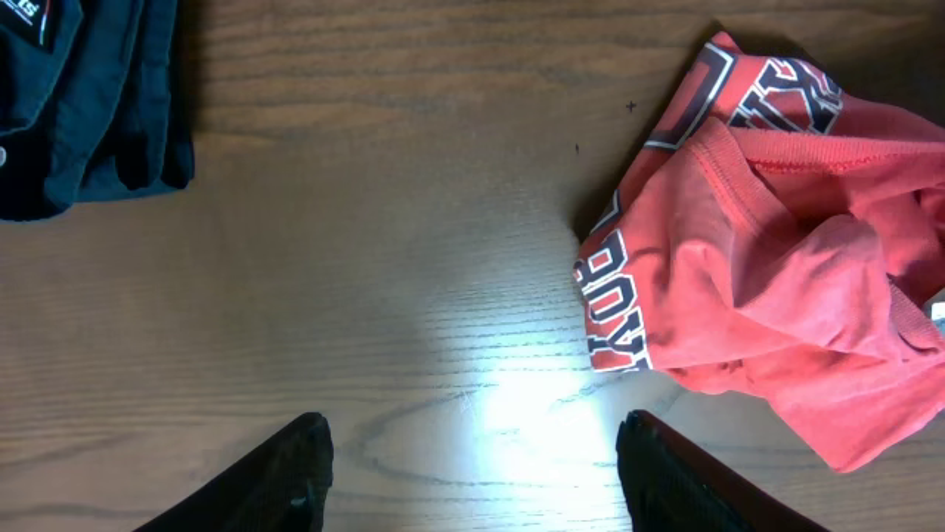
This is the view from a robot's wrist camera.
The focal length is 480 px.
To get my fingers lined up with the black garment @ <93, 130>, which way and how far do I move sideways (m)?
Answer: 0.189 left
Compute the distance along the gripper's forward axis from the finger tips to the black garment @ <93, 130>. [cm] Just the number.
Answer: 16.9
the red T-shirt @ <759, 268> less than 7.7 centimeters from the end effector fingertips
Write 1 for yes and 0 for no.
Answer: 0
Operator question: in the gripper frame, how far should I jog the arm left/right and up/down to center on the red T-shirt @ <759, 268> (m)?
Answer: 0.128 right / 0.023 down
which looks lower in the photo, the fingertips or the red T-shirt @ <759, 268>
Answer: the fingertips
